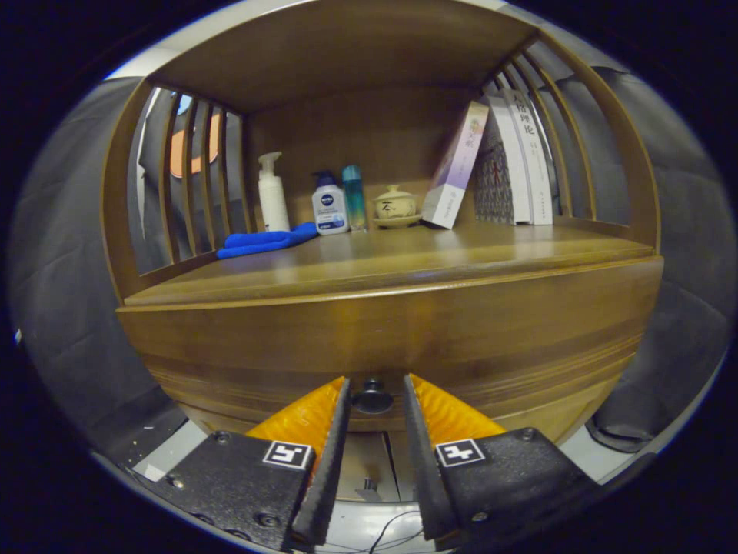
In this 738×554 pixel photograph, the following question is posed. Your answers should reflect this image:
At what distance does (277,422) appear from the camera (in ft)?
0.286

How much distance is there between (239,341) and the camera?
5.48 inches

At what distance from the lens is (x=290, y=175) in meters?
0.456

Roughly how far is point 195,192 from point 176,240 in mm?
107

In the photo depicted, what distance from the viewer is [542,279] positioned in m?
0.112

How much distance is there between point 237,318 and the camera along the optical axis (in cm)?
13.4

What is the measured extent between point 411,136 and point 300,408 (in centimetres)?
50.8

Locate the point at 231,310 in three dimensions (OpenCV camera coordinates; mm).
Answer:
(-84, 23, 132)

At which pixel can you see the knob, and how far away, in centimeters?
(372, 398), 12.9 centimeters

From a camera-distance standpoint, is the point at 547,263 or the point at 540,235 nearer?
the point at 547,263

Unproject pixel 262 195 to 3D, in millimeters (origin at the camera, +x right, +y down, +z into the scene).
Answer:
(-195, -170, 400)

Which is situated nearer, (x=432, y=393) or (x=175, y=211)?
(x=432, y=393)

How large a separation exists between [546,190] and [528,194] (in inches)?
1.31

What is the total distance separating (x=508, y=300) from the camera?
0.388 ft

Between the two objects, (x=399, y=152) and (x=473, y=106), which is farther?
(x=399, y=152)

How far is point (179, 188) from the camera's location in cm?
27.4

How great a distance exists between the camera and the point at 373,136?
0.414 meters

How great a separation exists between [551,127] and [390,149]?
0.308 m
